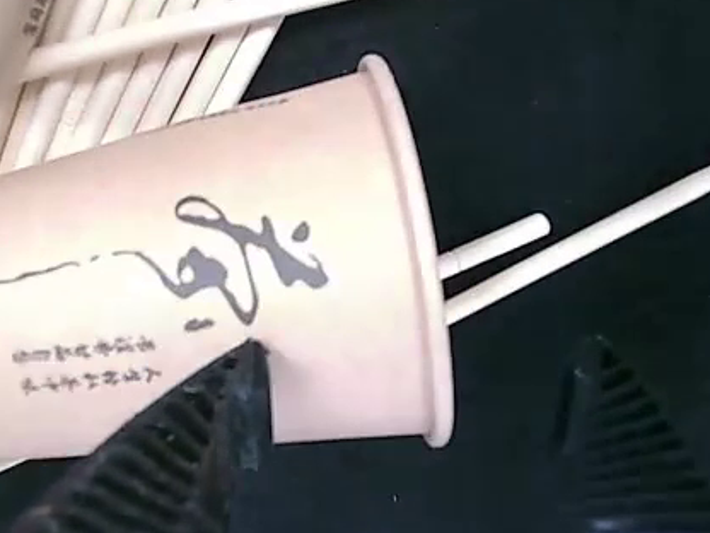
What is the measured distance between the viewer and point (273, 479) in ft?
0.694

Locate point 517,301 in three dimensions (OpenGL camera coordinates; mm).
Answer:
(42, -9, -202)

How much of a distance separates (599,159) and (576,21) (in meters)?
0.034

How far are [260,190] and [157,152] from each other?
0.024 meters

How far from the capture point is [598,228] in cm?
19.5

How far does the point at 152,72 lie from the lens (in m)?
0.167

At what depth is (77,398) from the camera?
14.2 cm

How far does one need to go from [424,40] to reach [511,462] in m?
0.118

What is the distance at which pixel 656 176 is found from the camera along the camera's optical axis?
0.637 feet

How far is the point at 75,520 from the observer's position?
92 millimetres

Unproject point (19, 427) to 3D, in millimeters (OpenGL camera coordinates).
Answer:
(-64, -31, -147)

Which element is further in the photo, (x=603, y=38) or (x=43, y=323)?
(x=603, y=38)

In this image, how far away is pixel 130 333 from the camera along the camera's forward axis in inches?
5.35

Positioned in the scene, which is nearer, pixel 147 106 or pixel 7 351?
pixel 7 351

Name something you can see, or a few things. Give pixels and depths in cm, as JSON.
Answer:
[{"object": "printed cup", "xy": [171, 301], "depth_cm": 13.4}]

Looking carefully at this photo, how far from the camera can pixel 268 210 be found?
132 millimetres

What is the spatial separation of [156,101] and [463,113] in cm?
7.0

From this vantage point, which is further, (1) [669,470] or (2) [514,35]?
(2) [514,35]
